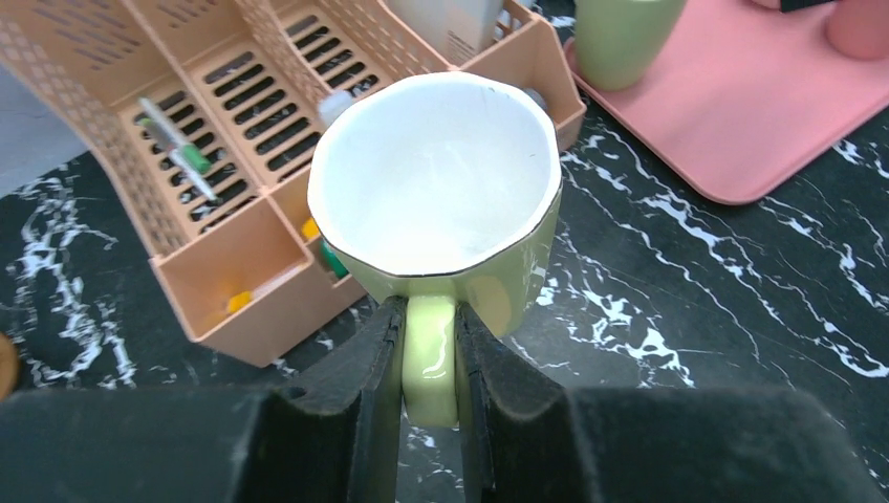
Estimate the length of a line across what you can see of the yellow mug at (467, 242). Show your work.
True size ≈ 10.1 cm
Opposite edges: (392, 84), (509, 330)
Size in pixels = √((509 − 392)² + (330 − 84)²) = 272 px
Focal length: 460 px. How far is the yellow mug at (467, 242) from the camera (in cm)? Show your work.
Distance = focal length × true size / size in pixels = 460 × 10.1 / 272 = 17.1 cm
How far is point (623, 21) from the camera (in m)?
0.336
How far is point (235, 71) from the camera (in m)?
0.462
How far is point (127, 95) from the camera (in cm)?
44.1
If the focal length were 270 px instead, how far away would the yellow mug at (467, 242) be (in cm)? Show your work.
Distance = focal length × true size / size in pixels = 270 × 10.1 / 272 = 10.0 cm
